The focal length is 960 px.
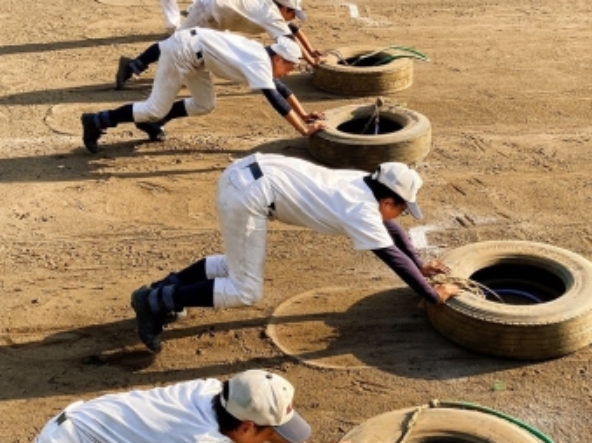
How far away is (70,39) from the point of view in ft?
52.8

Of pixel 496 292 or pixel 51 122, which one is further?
pixel 51 122

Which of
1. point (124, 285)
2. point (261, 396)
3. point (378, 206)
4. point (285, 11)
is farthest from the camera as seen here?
point (285, 11)

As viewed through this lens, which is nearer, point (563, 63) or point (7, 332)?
point (7, 332)

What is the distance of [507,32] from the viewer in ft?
50.9

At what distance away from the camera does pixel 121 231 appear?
9.85m

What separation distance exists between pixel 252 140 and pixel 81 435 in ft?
23.3

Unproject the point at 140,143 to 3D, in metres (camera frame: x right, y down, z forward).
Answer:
(-1.88, -0.94, 11.89)

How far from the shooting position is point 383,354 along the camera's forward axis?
7688mm

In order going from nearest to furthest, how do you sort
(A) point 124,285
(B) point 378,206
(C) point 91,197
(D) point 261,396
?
(D) point 261,396, (B) point 378,206, (A) point 124,285, (C) point 91,197

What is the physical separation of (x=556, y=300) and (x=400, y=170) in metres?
1.69

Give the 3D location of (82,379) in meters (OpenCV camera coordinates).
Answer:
(-1.64, 1.23, 7.56)

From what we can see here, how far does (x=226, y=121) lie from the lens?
12580 mm

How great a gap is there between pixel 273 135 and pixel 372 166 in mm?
1879

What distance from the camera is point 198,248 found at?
31.0ft

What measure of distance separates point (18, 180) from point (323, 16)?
294 inches

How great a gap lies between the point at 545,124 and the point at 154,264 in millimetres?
5564

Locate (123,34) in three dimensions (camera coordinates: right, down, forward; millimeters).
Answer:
(-2841, -3102, 16234)

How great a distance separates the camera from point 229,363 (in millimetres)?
7671

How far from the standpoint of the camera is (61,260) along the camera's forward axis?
30.8 ft

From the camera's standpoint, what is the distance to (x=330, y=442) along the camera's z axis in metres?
6.72

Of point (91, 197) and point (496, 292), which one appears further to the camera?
point (91, 197)

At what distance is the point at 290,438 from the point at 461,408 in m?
1.58
